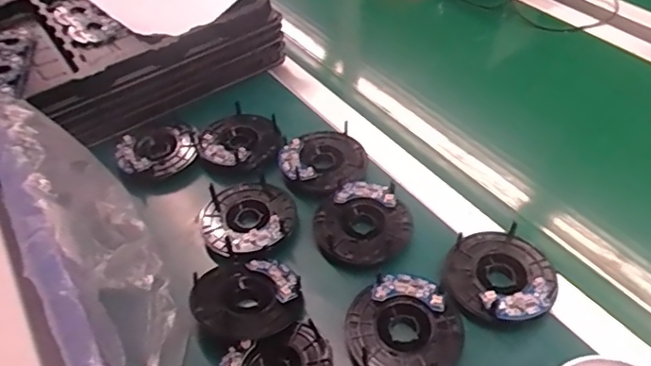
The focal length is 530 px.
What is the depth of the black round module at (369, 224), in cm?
56.0
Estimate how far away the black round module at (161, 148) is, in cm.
64.8
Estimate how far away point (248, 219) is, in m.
0.55
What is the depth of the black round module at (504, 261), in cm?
50.7
